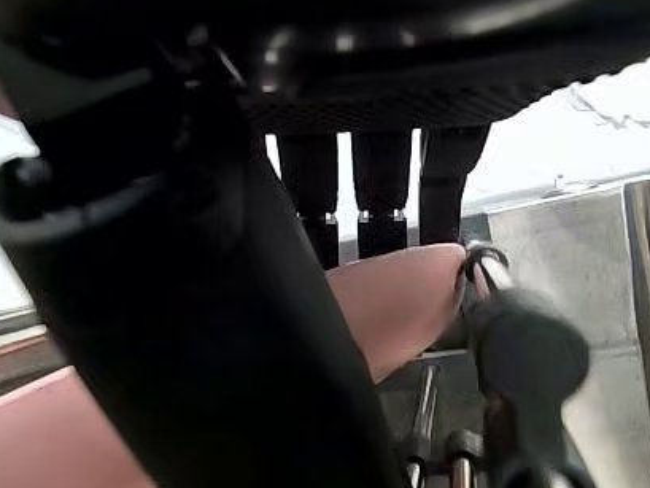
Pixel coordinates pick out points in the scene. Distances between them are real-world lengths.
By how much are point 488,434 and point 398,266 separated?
42 mm

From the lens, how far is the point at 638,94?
0.337m

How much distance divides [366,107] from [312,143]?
54 millimetres

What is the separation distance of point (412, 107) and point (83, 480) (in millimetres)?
83

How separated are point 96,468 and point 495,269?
81mm

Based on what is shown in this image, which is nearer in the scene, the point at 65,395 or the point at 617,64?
the point at 617,64

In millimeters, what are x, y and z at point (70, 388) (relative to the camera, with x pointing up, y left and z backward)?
(-27, 46, -90)

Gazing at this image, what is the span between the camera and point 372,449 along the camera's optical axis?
2.38 inches

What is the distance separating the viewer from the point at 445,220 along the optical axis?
0.145 meters

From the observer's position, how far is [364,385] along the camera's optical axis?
6.2cm

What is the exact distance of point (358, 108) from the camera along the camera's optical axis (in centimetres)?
6.6

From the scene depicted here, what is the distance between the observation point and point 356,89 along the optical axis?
59mm

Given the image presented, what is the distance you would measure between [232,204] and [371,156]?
3.66 inches

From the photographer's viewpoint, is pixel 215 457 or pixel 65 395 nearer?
pixel 215 457

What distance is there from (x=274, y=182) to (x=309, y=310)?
0.61 inches

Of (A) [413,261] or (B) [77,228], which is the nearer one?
(B) [77,228]

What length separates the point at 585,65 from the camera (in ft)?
0.189

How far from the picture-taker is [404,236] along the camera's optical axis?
0.481 feet

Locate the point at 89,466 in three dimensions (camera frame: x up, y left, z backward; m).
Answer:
(-0.039, 0.041, -0.085)

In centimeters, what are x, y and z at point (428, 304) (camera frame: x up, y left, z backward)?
(-1.2, -2.0, -9.3)

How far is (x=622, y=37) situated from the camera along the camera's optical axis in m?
0.053
